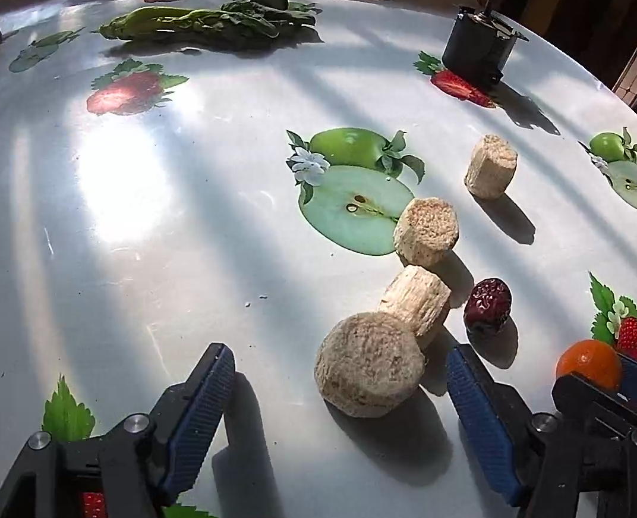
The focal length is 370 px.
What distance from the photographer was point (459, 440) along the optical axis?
11.6 cm

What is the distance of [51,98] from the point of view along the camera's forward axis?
0.652ft

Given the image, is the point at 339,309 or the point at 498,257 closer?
the point at 339,309

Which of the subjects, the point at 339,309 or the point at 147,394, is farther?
the point at 339,309

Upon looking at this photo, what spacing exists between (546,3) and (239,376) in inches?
52.31

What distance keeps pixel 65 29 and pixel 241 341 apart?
41.5 centimetres

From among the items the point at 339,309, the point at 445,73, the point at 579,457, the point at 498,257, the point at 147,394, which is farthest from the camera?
the point at 445,73

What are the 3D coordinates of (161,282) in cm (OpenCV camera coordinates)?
(-6.3, 1.0, 13.6)

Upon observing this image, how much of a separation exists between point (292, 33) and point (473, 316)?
27.9cm

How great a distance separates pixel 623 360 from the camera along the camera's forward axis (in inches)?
4.59

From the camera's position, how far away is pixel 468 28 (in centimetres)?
24.5

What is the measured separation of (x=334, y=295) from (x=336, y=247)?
23 millimetres

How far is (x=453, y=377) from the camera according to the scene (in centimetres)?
11.1

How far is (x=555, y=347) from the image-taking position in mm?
141

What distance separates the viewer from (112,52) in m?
0.240

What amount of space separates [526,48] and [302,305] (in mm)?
430

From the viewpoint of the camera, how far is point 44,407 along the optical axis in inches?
3.93

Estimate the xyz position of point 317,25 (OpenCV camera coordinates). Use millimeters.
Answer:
(-5, -223, 299)

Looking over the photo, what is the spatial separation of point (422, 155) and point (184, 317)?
0.156 meters

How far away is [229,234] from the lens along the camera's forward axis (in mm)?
153

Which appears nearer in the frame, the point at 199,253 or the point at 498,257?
the point at 199,253

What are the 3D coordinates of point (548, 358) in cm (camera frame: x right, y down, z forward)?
(10.3, 4.6, 13.8)

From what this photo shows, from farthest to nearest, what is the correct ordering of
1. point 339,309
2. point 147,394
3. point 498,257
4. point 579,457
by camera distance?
point 498,257, point 339,309, point 147,394, point 579,457
